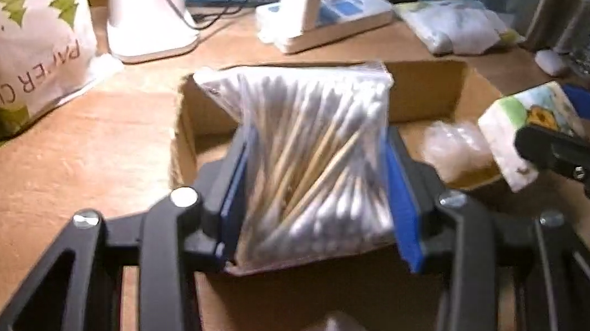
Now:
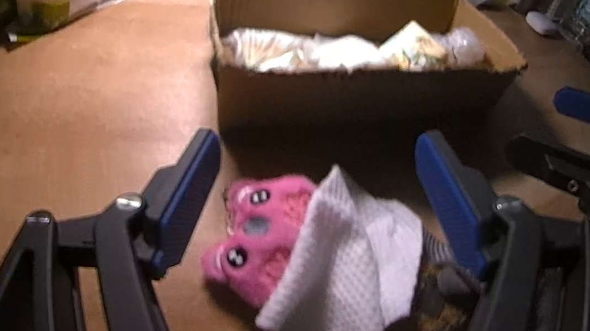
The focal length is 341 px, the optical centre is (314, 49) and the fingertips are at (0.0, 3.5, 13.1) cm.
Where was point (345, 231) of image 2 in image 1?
out of view
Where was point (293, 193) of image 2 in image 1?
out of view
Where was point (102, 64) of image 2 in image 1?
[69, 182]
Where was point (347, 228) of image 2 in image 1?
out of view
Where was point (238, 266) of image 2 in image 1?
out of view
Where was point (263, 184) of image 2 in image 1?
out of view
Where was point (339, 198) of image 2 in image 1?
out of view
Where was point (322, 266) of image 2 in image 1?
out of view
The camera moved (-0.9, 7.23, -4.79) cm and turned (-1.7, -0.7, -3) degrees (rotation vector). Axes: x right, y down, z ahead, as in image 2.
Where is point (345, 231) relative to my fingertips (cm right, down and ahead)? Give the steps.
Match in image 1: out of view, so can't triangulate
Depth ≈ 15.3 cm
Right of the camera ≈ 1.5 cm
Down from the camera ≈ 9.1 cm
From the fingertips = (right, down, depth) − fingertips = (1.5, 9.1, 15.3) − (0.0, 3.5, 13.1) = (1.5, 5.6, 2.2) cm
Is that point where the fingertips would close? no
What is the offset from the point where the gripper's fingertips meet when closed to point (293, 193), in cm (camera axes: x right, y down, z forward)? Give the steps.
Match in image 1: out of view, so can't triangulate
Depth ≈ 16.8 cm
Right of the camera ≈ -1.1 cm
Down from the camera ≈ 7.6 cm
From the fingertips = (right, down, depth) − fingertips = (-1.1, 7.6, 16.8) − (0.0, 3.5, 13.1) = (-1.1, 4.1, 3.7) cm
Is that point where the fingertips would close? no
